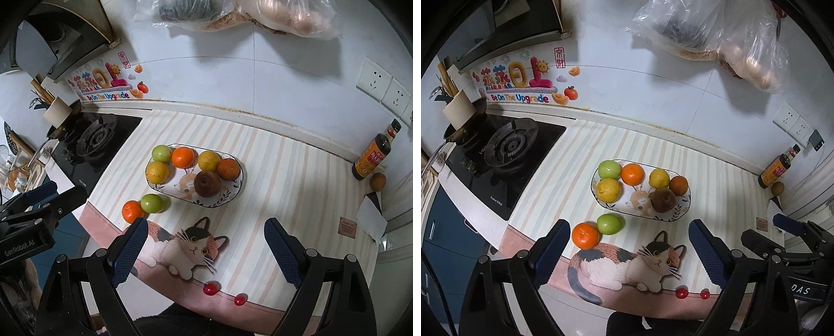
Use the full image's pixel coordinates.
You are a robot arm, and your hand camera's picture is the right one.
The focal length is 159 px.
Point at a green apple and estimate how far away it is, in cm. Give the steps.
Position in the image: (609, 224)
Opposite edges: (610, 213), (610, 235)
Apparent size = 235 - 213 = 22 px
Real size: about 5.1 cm
Depth = focal length * real size / apparent size = 159 * 5.1 / 22 = 36.9 cm
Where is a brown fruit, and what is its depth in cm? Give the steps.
Position in the image: (662, 200)
Opposite edges: (651, 204), (674, 194)
Apparent size = sqrt((674 - 651)^2 + (204 - 194)^2) = 25 px
Real size: about 6.4 cm
Depth = focal length * real size / apparent size = 159 * 6.4 / 25 = 40.7 cm
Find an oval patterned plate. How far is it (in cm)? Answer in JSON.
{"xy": [678, 216], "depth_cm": 39.0}
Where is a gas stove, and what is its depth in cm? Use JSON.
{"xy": [508, 147], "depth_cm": 47.0}
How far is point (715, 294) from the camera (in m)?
0.29
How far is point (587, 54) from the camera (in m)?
0.37
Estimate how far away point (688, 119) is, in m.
0.48
